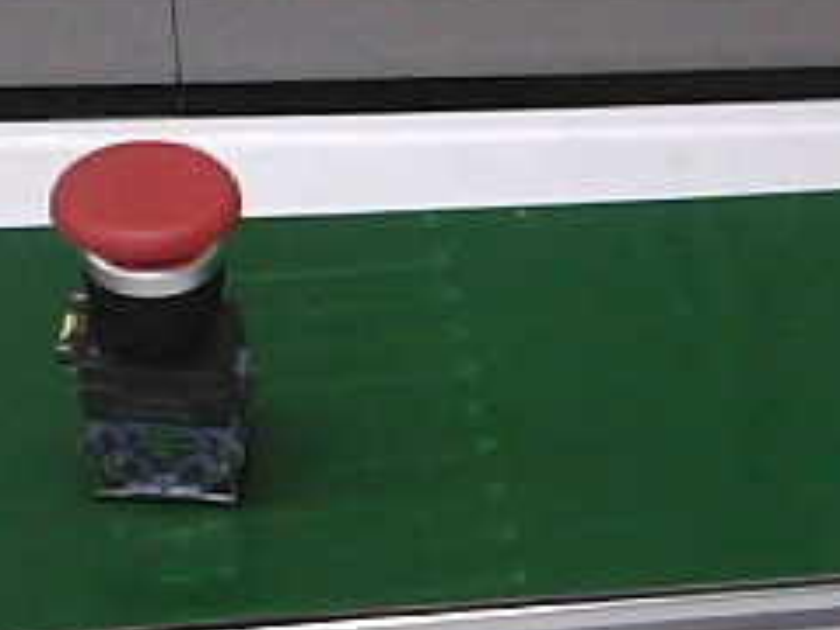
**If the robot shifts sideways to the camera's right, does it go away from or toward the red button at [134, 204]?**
Away from

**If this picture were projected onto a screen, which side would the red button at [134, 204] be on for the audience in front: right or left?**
Left

